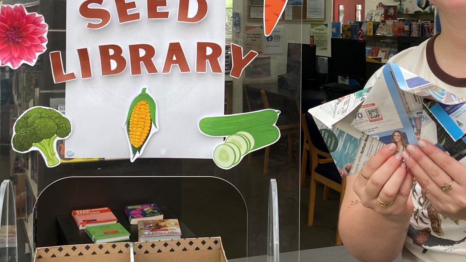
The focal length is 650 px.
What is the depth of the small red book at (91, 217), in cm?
241.6
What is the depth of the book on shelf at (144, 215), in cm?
246.7
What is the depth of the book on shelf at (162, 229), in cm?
216.0
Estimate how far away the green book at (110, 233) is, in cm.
213.3
